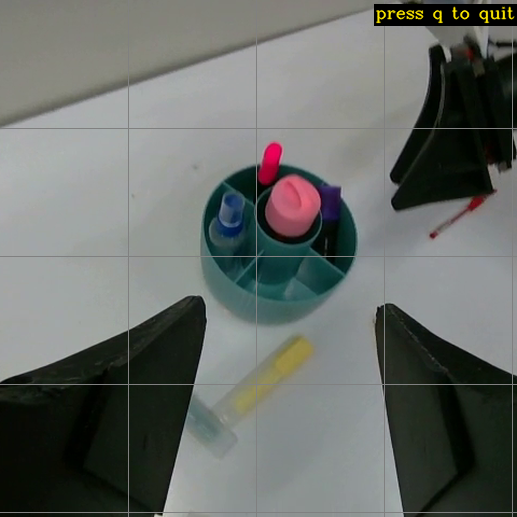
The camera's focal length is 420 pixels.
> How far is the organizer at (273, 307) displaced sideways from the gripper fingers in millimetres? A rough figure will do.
Left: 24 mm
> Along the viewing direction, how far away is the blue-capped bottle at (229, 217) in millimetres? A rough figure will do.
~337 mm
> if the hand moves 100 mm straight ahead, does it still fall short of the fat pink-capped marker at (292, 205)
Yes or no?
Yes
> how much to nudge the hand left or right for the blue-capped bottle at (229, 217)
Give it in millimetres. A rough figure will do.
Left: 55 mm
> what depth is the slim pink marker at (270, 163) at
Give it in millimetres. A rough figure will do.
~389 mm
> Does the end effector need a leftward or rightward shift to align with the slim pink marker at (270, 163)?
Left
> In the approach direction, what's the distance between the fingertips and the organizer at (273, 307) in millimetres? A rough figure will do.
~132 mm
